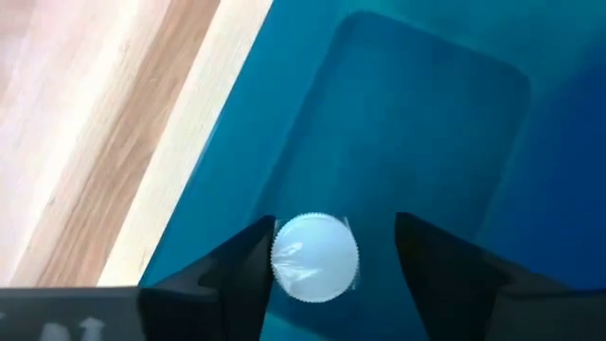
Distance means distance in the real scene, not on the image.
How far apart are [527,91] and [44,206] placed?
26.6 centimetres

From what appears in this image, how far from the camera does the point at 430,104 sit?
6.27 inches

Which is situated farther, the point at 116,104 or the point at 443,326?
the point at 116,104

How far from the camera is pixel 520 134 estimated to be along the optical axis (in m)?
0.156

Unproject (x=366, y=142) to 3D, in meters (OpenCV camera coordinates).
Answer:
(0.032, -0.016, 0.159)

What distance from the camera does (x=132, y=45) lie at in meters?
0.170

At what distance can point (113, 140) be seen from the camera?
6.55 inches

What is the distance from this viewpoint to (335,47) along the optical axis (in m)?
0.163

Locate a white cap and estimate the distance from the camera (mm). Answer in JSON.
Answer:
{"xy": [314, 258], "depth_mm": 89}

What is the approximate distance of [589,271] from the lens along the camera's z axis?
0.148m

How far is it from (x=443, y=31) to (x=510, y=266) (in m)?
0.138

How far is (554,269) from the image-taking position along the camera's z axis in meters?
0.149

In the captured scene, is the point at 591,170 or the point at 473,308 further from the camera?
the point at 591,170

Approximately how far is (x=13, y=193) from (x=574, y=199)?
0.967ft

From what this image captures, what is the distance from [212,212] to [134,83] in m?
0.085

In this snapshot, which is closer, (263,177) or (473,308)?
(473,308)

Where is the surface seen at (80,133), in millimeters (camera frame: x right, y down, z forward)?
(-124, -22, 168)

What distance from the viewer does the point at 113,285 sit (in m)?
0.160
